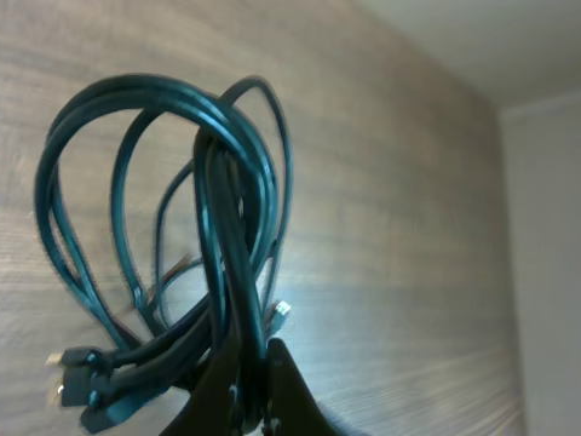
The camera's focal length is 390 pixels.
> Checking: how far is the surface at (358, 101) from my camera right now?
0.535 m
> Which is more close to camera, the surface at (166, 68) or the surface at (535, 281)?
The surface at (166, 68)
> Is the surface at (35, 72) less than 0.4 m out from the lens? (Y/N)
Y
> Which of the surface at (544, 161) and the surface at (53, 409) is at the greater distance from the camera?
The surface at (544, 161)
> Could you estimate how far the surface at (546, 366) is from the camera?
0.813 m
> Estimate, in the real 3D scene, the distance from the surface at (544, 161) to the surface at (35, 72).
0.928 m
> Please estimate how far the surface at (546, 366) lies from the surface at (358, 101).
0.670 m
